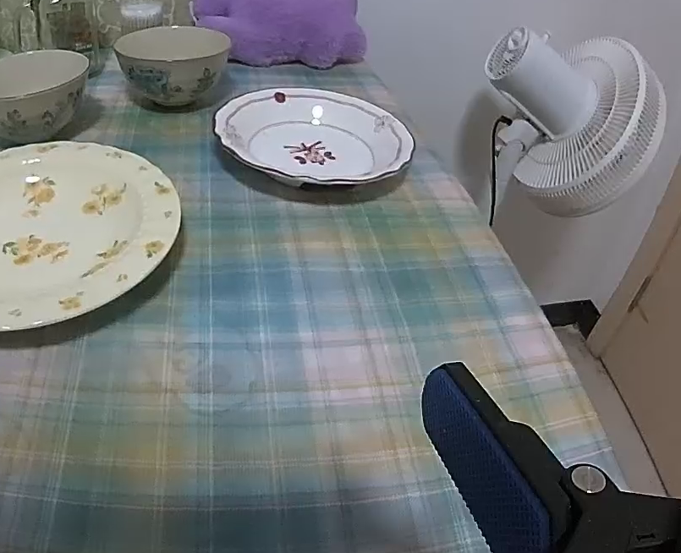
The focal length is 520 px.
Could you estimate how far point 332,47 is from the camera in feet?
2.036

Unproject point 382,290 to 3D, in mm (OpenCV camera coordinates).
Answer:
(28, 9, 347)

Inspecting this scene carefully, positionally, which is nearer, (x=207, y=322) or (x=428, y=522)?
(x=428, y=522)

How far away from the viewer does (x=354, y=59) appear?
25.90 inches

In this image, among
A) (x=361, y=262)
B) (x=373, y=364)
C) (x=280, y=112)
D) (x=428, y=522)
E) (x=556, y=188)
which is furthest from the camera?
(x=556, y=188)

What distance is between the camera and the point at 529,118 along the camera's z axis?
0.692 m

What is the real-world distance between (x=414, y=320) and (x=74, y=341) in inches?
8.16

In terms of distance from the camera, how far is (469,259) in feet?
1.267

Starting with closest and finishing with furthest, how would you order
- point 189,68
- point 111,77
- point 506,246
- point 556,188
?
point 189,68, point 111,77, point 556,188, point 506,246

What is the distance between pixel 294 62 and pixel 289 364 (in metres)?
0.478

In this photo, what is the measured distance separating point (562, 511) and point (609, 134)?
26.33 inches

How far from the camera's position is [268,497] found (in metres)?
0.229

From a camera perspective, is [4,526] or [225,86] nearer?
[4,526]

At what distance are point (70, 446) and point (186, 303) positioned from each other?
11.6cm

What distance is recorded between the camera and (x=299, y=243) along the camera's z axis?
36.9 cm

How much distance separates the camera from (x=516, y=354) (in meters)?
0.322

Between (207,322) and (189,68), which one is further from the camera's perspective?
(189,68)

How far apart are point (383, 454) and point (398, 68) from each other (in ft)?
2.170

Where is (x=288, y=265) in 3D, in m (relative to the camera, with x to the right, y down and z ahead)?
(-0.035, -0.007, 0.351)

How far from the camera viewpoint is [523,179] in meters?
0.739

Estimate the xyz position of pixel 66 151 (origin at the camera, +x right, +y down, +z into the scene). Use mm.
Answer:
(-212, -96, 358)

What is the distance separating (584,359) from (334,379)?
4.124ft

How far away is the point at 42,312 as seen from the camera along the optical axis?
0.785 ft
